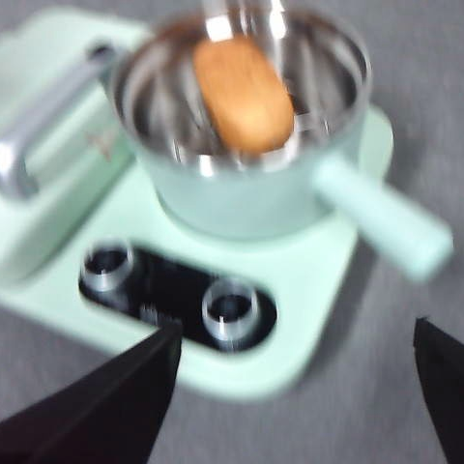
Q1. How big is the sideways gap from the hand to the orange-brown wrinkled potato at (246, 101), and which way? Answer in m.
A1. Left: 0.031 m

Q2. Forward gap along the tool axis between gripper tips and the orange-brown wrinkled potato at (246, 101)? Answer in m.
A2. 0.175 m

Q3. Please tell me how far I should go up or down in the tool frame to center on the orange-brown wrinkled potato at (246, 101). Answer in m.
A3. Up: 0.050 m

